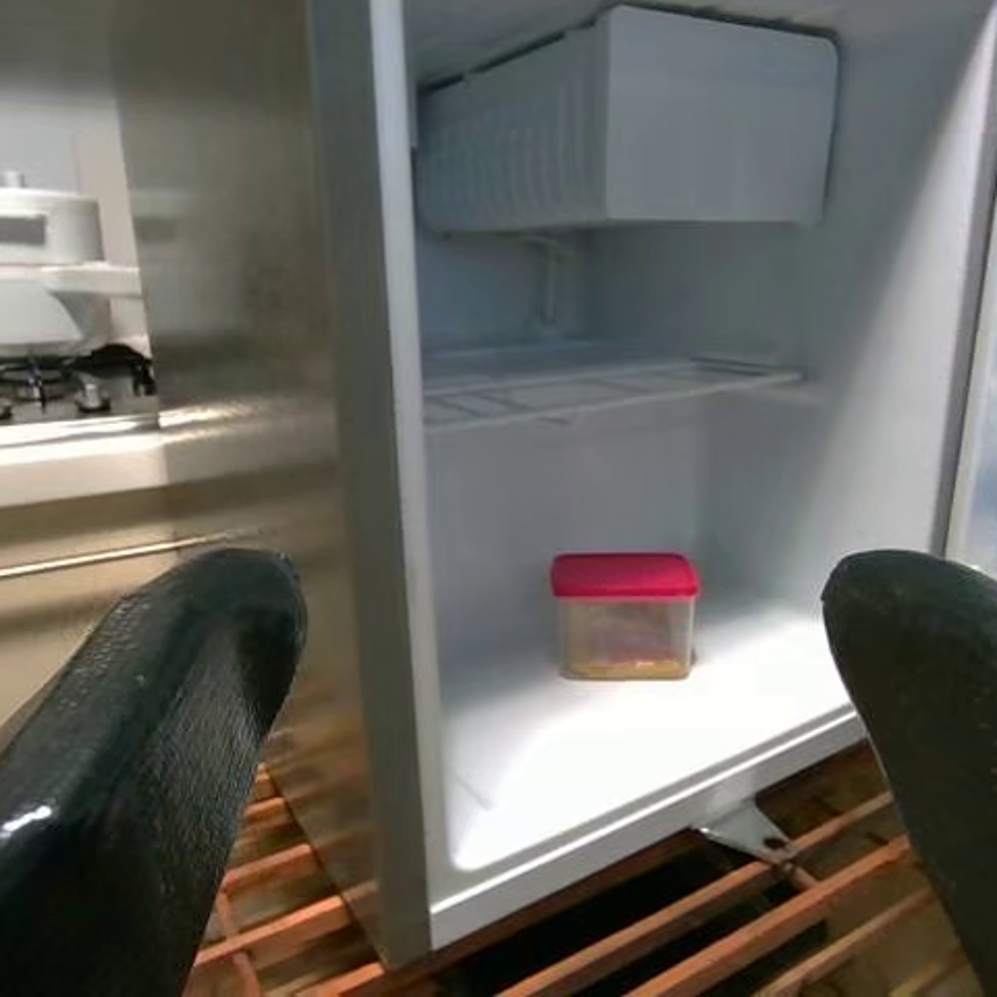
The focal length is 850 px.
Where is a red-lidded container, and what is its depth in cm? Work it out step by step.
Pixel: (628, 603)
Opposite edges: (559, 615), (692, 615)
Size in the image = 692 - 559 = 133 px
True size ≈ 8.3 cm
Depth = focal length · true size / size in the image = 850 · 8.3 / 133 = 53.0 cm
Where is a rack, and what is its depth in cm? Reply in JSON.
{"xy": [568, 379], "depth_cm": 57.6}
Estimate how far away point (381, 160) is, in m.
0.286
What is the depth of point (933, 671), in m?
0.080
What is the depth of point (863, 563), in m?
0.096
